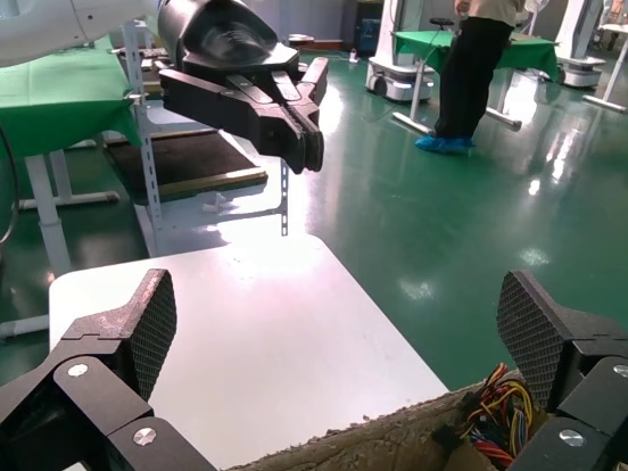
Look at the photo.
The z-distance from the camera to the point at (333,393) is 731 millimetres.
Looking through the camera, the point at (157,228) is about 1707 millimetres away.
The scene depth at the point at (383,462) is 412 millimetres.
Looking at the point at (287,424) and the point at (498,464), the camera sits closer to the point at (498,464).
